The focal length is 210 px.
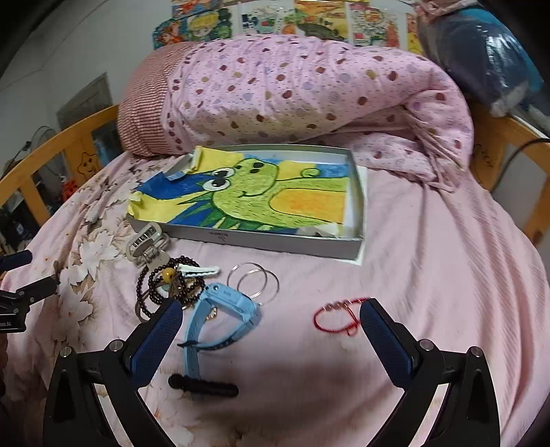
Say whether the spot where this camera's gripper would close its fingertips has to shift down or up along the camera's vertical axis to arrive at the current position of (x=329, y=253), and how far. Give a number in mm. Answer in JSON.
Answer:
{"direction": "up", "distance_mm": 22}

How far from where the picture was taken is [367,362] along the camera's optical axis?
0.473 ft

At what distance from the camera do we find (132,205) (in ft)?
0.960

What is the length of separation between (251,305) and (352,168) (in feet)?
0.951

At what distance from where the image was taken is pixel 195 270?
8.92 inches

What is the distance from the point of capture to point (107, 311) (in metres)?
0.192

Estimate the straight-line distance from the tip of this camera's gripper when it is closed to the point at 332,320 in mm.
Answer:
86

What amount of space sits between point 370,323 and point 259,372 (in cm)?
10.9

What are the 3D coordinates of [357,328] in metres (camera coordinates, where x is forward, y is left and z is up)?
(0.171, -0.079, -0.081)

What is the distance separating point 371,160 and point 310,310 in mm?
332

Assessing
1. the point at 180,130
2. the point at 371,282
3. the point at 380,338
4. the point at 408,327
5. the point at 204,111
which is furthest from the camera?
the point at 180,130

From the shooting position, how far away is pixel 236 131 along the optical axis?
1.326 ft

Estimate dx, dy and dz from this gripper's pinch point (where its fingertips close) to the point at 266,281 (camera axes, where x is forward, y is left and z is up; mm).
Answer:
(93, 6, -8)

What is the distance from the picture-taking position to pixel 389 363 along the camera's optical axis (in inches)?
2.68

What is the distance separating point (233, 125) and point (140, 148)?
312 millimetres

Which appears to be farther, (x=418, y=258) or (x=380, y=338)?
(x=418, y=258)

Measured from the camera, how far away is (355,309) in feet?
0.606

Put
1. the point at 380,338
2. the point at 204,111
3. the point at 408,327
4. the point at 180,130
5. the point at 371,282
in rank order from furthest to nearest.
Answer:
the point at 180,130 → the point at 204,111 → the point at 371,282 → the point at 408,327 → the point at 380,338

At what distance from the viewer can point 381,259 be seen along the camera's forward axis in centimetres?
22.1

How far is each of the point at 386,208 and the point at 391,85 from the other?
0.221m

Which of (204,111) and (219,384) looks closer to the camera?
(219,384)

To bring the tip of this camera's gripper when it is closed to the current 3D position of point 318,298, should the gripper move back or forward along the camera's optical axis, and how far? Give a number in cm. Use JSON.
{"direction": "forward", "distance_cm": 7.2}

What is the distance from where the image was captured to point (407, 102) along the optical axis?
0.273 metres

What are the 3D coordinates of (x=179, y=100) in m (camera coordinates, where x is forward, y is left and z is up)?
(0.372, 0.209, 0.318)

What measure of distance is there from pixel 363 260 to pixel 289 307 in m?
0.103

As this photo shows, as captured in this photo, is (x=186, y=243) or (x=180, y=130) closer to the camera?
(x=186, y=243)

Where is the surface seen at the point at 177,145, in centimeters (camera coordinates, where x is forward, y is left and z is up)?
(45.4, 23.5, 23.7)
